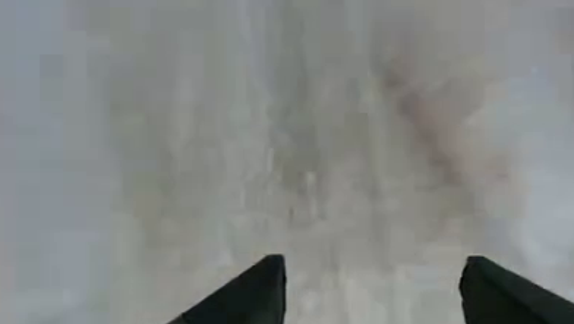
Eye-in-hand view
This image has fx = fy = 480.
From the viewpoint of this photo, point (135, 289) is 156 mm away.
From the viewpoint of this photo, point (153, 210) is 154 mm away.
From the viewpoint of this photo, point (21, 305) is 158 mm away.
